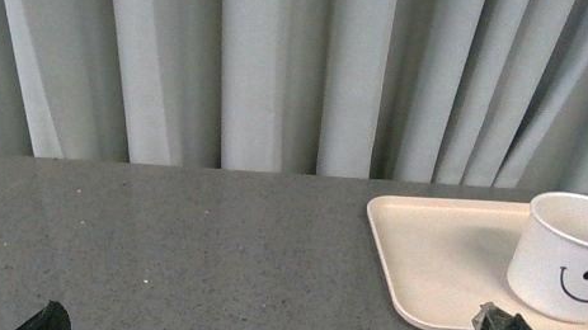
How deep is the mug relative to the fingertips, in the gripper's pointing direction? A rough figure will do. 25 cm
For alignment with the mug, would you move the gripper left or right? right
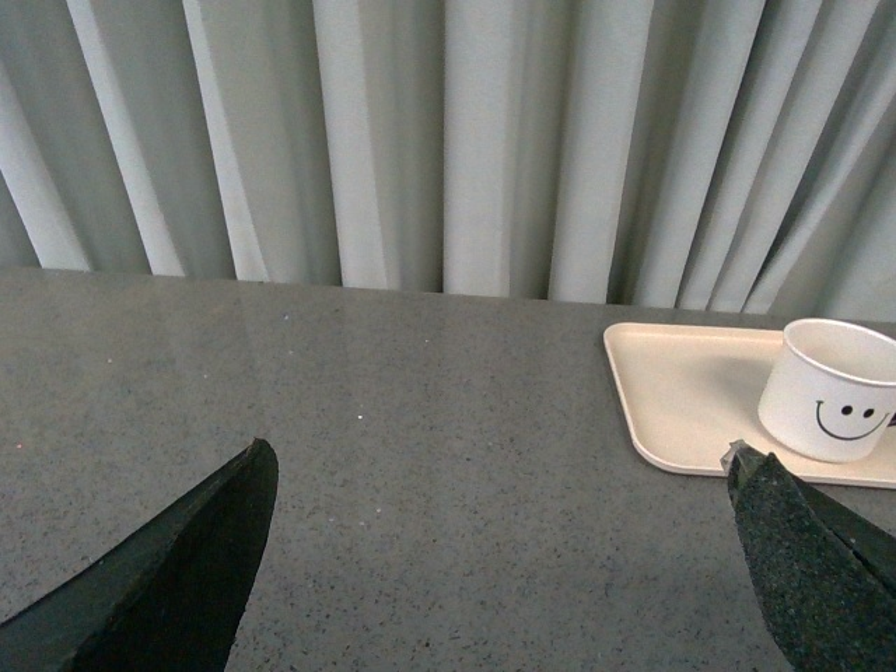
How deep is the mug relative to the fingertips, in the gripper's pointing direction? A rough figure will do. 25 cm
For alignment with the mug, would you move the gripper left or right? right
